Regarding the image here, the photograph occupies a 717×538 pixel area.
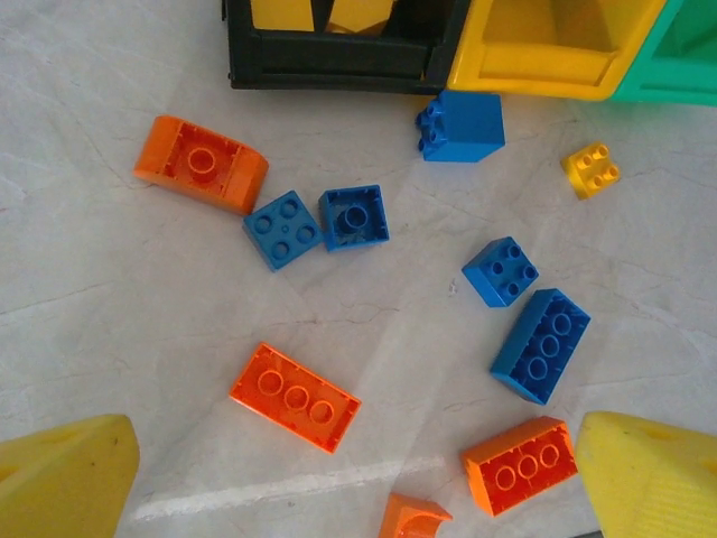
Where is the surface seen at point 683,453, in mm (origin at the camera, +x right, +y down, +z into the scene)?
(53, 29, 70)

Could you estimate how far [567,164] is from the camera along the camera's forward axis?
30.2 centimetres

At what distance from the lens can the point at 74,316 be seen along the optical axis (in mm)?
216

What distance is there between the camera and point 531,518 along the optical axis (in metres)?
0.273

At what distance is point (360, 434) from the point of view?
249mm

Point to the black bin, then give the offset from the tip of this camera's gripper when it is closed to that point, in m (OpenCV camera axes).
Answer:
[336, 65], offset (-0.009, -0.143, 0.138)

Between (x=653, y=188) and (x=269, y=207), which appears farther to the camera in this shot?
(x=653, y=188)

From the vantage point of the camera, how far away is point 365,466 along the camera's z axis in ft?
0.814

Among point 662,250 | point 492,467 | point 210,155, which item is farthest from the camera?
point 662,250

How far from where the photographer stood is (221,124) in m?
0.245

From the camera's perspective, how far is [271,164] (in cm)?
25.1

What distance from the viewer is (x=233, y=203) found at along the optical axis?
22.4 cm

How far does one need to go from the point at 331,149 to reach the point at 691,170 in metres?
0.290

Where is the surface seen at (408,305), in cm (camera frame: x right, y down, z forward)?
(3.4, 2.1, 26.5)

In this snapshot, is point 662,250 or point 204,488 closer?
point 204,488

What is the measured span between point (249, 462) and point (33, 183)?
179 millimetres

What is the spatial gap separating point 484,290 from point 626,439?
197 mm

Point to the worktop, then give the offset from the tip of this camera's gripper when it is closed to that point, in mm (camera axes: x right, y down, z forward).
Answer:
[134, 291], offset (-112, -24, 132)

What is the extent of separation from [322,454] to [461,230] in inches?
6.22
